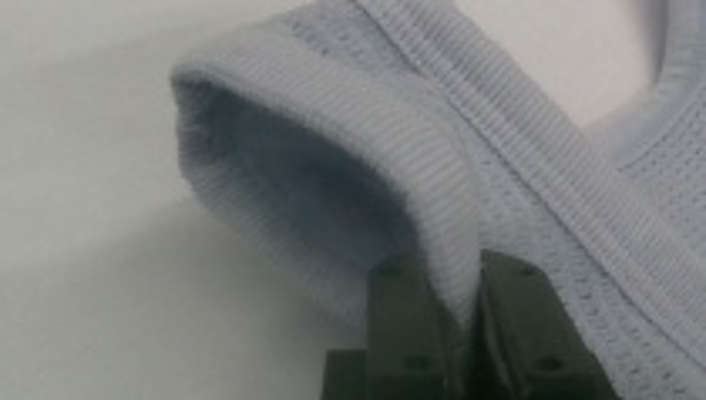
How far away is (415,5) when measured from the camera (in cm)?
13.9

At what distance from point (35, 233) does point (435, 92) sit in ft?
0.260

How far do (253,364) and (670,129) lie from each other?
0.128 metres

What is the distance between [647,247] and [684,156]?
0.042 m

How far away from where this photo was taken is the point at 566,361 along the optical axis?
0.256ft

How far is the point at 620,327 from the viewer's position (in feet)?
0.518

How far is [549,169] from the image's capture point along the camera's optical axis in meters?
0.155

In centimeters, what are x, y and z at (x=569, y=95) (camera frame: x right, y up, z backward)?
(5.6, 2.7, -18.9)

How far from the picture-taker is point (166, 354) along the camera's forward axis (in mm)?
128

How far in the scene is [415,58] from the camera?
14.4 centimetres

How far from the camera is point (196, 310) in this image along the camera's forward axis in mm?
134

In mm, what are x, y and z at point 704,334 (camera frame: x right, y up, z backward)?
(81, -31, -163)

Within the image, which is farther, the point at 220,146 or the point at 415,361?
the point at 220,146

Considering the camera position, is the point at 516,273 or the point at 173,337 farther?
the point at 173,337

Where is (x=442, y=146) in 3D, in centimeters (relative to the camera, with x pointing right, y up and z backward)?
(1.3, 0.8, -10.8)

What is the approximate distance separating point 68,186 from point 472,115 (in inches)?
3.09

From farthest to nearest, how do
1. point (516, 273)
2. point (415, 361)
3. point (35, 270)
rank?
1. point (35, 270)
2. point (516, 273)
3. point (415, 361)

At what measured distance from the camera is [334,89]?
0.107 m

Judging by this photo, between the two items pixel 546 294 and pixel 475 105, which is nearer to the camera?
pixel 546 294

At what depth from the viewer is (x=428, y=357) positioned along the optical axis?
8.0 cm

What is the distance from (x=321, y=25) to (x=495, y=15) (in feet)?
0.245

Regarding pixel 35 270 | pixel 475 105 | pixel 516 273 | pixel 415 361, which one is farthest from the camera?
pixel 475 105

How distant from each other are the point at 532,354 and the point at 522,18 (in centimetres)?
13.6
